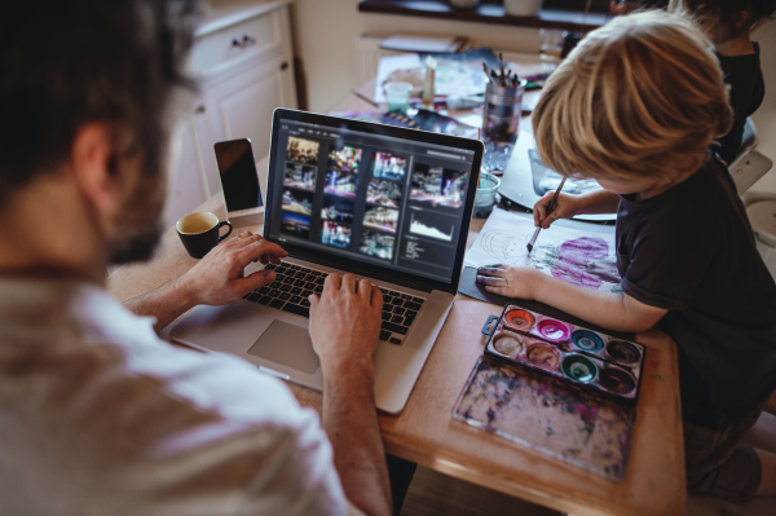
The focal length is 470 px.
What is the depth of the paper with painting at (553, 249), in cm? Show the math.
Edges: (466, 252), (619, 276)
True size across the line of sight ≈ 32.7 cm
Apparent size = √((619 - 466)² + (276 - 252)²) = 155 px
Distance = focal length × true size / apparent size = 470 × 32.7 / 155 = 99.2 cm
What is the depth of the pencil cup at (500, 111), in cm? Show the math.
Edges: (505, 86), (498, 141)
True size across the line of sight ≈ 16.9 cm
Apparent size = √((505 - 498)² + (141 - 86)²) = 55 px
Distance = focal length × true size / apparent size = 470 × 16.9 / 55 = 144.4 cm
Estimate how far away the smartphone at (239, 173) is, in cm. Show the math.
Edges: (234, 139), (249, 214)
True size across the line of sight ≈ 16.9 cm
Apparent size = √((249 - 234)² + (214 - 139)²) = 76 px
Distance = focal length × true size / apparent size = 470 × 16.9 / 76 = 104.5 cm
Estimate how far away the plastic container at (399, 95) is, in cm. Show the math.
Edges: (398, 81), (398, 111)
True size across the line of sight ≈ 9.9 cm
Apparent size = 111 - 81 = 30 px
Distance = focal length × true size / apparent size = 470 × 9.9 / 30 = 155.1 cm
